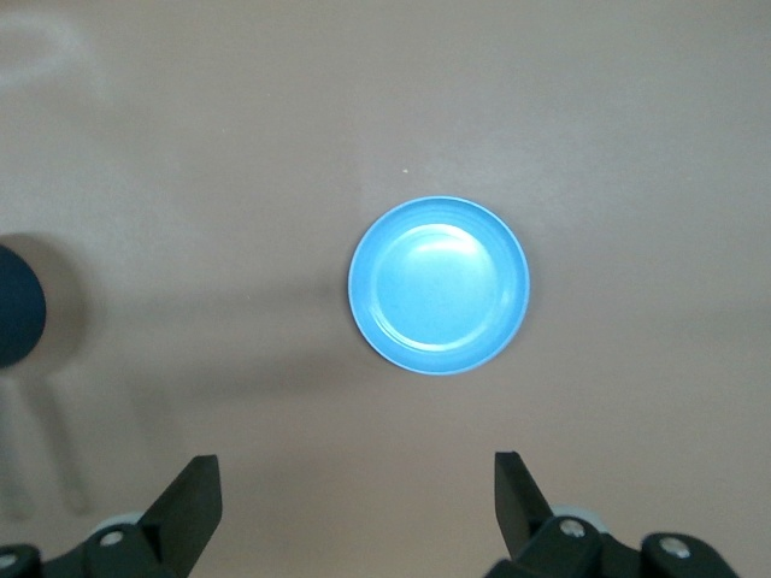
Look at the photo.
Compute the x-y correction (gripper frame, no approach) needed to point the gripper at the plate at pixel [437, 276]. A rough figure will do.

Shift 7 centimetres right and 3 centimetres up.

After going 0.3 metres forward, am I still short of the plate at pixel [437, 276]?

yes

